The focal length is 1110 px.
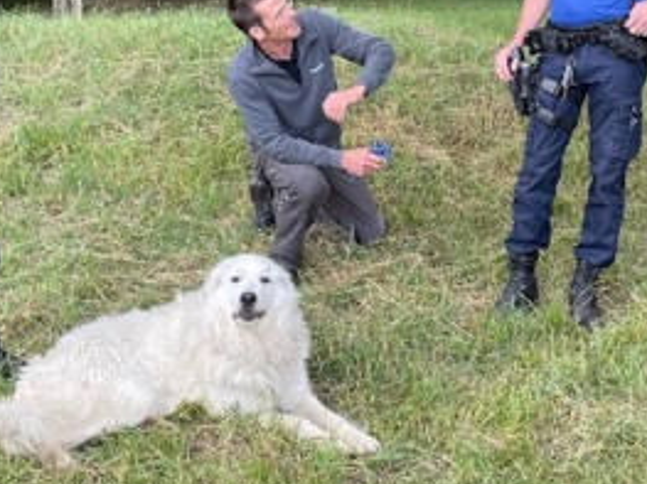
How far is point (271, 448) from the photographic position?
404 cm

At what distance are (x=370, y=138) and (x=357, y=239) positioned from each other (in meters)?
1.41

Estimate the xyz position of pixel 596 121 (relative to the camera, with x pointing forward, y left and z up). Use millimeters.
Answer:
(5001, -1257, 552)

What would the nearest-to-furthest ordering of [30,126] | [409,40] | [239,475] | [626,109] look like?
1. [239,475]
2. [626,109]
3. [30,126]
4. [409,40]

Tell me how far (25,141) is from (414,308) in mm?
3218

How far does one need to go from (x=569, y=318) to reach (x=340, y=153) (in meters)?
1.32

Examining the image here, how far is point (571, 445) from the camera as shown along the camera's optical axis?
405 centimetres

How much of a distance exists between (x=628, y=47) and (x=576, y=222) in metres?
1.78

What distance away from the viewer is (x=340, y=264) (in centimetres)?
605

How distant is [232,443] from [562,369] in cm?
137

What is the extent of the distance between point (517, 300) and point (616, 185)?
73 centimetres

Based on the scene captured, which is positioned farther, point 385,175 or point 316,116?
point 385,175

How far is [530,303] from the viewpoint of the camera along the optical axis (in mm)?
5271

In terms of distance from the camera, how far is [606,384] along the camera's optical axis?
4460 mm

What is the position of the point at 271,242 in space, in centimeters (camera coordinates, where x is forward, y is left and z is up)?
(602, 27, 1)

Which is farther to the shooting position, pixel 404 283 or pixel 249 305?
pixel 404 283

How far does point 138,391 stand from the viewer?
425 centimetres

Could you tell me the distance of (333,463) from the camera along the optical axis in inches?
156

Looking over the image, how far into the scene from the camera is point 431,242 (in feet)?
20.6

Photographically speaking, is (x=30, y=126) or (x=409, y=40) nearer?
(x=30, y=126)

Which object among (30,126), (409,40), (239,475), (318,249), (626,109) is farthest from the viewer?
(409,40)

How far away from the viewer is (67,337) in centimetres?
443

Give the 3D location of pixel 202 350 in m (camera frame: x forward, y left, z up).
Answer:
(4.29, 0.45, -0.40)
